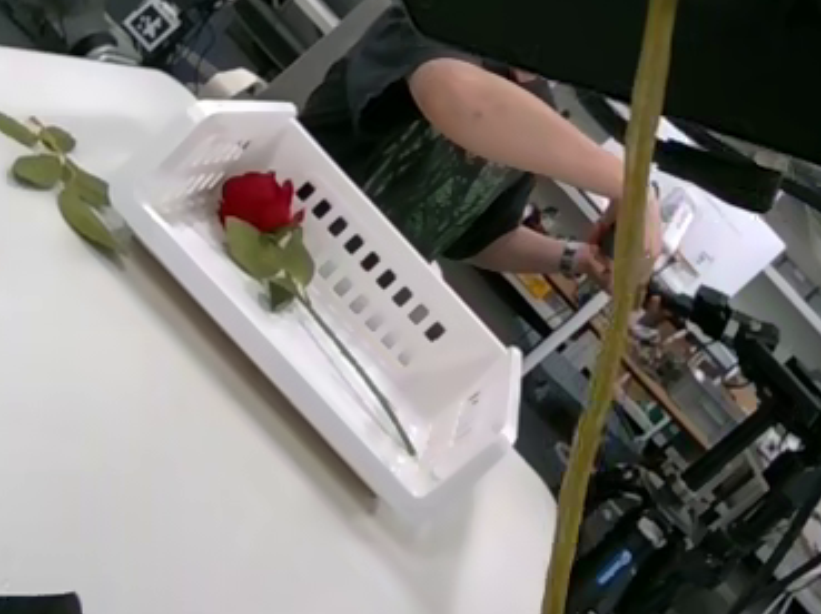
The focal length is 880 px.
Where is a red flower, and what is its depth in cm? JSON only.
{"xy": [259, 199], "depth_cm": 81.2}
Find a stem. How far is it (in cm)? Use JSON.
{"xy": [303, 299], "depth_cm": 82.4}
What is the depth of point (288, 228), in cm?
83.8
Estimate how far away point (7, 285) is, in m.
0.526
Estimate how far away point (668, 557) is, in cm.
118.2
